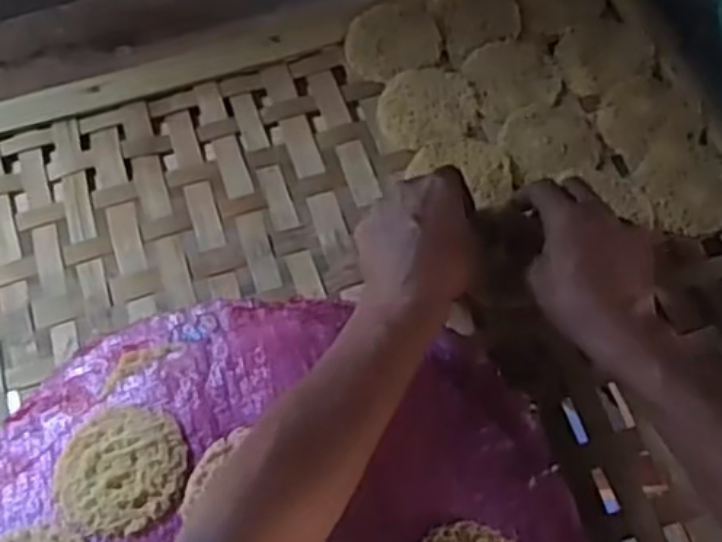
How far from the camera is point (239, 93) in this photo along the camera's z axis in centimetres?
70.7

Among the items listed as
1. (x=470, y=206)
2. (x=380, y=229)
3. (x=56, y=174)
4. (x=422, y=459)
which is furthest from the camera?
(x=56, y=174)

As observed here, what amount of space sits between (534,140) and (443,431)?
25.9cm

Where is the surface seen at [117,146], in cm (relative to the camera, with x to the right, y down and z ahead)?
(-19.0, -9.7, 69.2)

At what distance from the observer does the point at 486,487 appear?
0.50 meters

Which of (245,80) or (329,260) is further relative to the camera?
(245,80)

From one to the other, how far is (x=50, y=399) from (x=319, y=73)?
0.33 m

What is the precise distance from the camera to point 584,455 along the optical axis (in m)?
0.54

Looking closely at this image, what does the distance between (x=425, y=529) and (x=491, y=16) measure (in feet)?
1.43

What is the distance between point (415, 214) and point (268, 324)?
11.7 centimetres

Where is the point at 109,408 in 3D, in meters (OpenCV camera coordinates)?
(-0.152, 0.085, 0.530)

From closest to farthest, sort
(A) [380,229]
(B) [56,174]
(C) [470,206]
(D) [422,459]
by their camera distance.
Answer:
1. (D) [422,459]
2. (A) [380,229]
3. (C) [470,206]
4. (B) [56,174]

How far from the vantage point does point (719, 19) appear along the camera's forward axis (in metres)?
0.70

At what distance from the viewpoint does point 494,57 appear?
69.1 centimetres

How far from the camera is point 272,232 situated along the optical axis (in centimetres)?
64.3

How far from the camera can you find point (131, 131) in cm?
69.6

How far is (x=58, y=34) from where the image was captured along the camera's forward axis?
96.1 centimetres

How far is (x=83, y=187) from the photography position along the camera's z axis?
678 mm

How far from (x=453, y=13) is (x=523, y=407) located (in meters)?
0.35

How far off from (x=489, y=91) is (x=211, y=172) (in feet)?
0.75

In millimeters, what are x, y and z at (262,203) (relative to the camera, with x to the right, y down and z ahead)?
(-73, -51, 658)

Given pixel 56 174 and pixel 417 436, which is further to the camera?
pixel 56 174

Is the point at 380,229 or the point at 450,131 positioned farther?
the point at 450,131
